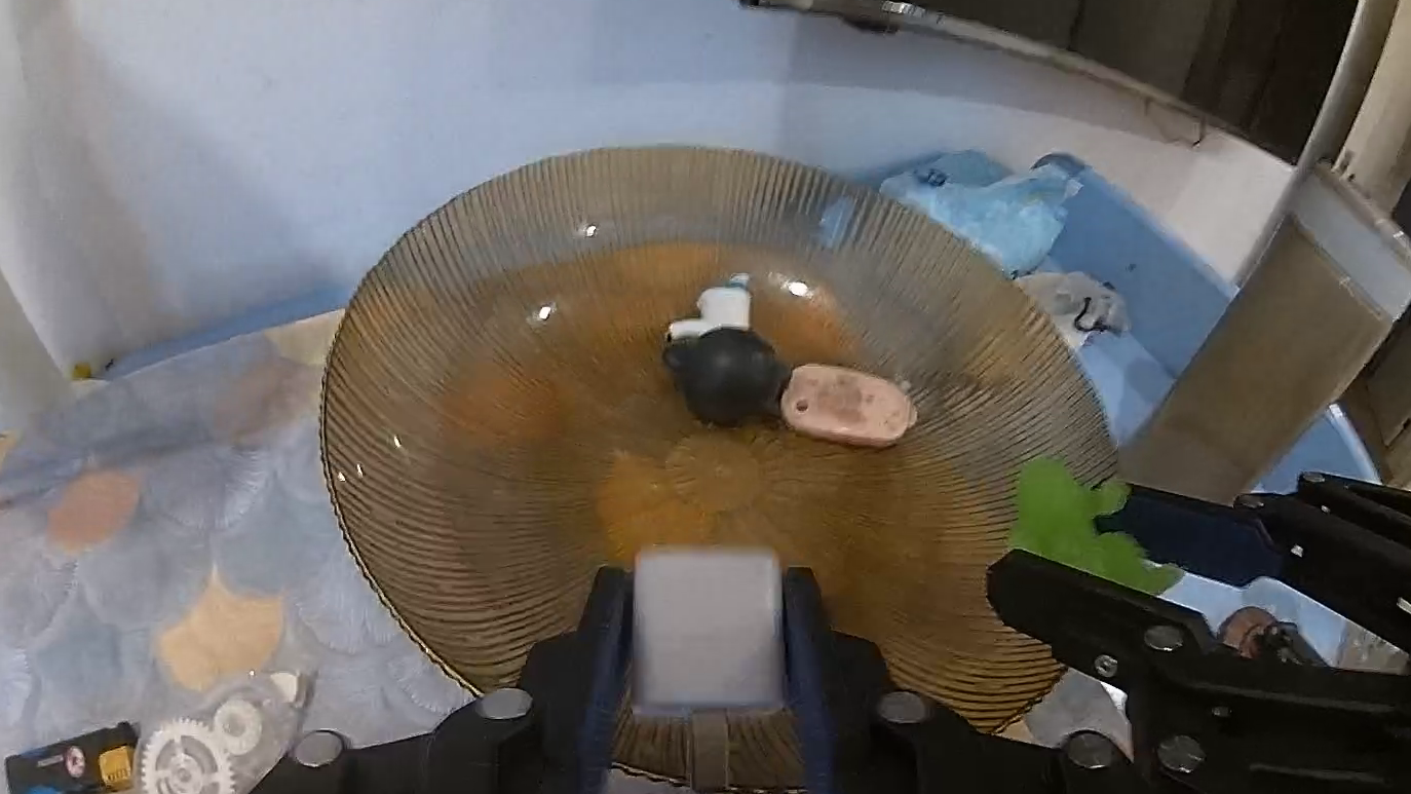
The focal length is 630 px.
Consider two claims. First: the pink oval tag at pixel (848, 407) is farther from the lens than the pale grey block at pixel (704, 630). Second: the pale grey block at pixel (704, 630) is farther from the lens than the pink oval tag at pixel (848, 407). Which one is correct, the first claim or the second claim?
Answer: the first claim
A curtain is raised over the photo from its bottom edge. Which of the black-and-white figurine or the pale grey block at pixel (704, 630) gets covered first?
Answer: the pale grey block
